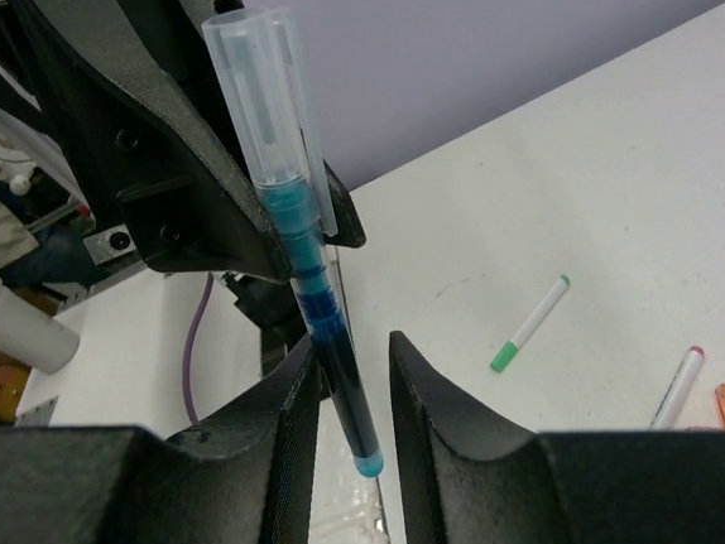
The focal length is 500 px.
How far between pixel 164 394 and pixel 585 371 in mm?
527

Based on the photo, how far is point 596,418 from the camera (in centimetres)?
42.0

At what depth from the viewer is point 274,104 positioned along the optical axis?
8.6 centimetres

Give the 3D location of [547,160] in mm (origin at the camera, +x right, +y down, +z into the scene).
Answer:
(234, -141, 626)

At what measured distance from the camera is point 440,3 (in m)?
0.64

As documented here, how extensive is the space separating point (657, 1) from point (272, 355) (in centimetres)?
71.8

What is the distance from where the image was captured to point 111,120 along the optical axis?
0.455 feet

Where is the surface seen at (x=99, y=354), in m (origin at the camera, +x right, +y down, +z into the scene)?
(-0.430, 0.134, 0.805)

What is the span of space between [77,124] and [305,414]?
10.7 centimetres

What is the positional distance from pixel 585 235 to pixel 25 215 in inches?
60.35

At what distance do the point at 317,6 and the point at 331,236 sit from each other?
0.62 meters

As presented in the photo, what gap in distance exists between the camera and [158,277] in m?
0.86

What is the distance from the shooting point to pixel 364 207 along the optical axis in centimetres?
73.4

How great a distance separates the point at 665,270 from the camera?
1.544 ft

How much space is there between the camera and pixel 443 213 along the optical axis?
65.1 cm

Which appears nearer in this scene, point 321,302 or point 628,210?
point 321,302

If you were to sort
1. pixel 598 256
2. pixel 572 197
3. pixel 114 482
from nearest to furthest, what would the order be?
1. pixel 114 482
2. pixel 598 256
3. pixel 572 197

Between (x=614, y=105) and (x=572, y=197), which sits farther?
(x=614, y=105)

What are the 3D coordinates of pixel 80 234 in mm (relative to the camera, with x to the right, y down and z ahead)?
(-923, -124, 1609)

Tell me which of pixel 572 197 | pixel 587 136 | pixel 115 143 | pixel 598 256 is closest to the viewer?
pixel 115 143

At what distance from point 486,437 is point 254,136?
0.06 metres

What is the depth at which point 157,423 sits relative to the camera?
64.8cm

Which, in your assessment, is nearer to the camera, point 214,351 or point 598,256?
point 598,256
